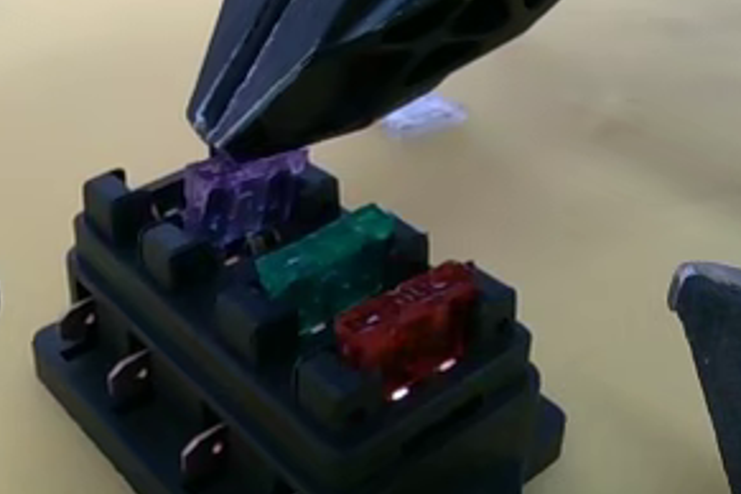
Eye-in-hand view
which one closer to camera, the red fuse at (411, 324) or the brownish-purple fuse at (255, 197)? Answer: The red fuse
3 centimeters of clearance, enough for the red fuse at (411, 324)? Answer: Yes
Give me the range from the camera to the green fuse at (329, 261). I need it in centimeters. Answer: 12.8 centimeters
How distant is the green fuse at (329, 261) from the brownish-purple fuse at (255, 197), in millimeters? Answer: 19 millimeters
